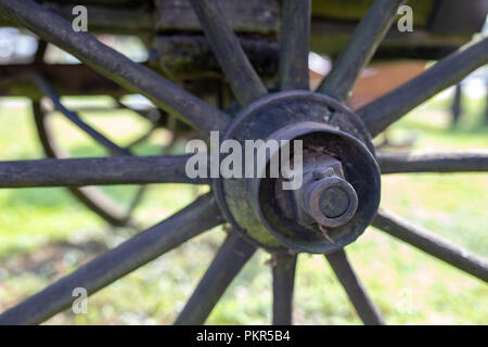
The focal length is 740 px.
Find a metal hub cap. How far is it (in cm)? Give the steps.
Pixel: (322, 176)
Endpoints: (298, 249), (309, 93)
Size in the image = sqrt((309 - 298)^2 + (249 - 93)^2) = 156 px
True size: about 19.4 cm
Distance from the camera = focal length * true size / size in the image = 740 * 19.4 / 156 = 92.0 cm
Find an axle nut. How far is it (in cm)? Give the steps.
Pixel: (330, 201)
Endpoints: (302, 194), (357, 207)
Size in the image = sqrt((357 - 302)^2 + (207 - 194)^2) = 57 px
True size: about 6.6 cm
Distance from the camera = focal length * true size / size in the image = 740 * 6.6 / 57 = 85.7 cm
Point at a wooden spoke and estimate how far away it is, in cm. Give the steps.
Pixel: (216, 280)
Endpoints: (184, 324), (243, 240)
Size in the image = sqrt((243 - 184)^2 + (324 - 240)^2) = 103 px
True size: about 13.8 cm
Distance from the camera = focal length * true size / size in the image = 740 * 13.8 / 103 = 99.1 cm
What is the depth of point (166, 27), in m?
1.10
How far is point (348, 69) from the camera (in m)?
1.00
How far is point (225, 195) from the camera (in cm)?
97.9
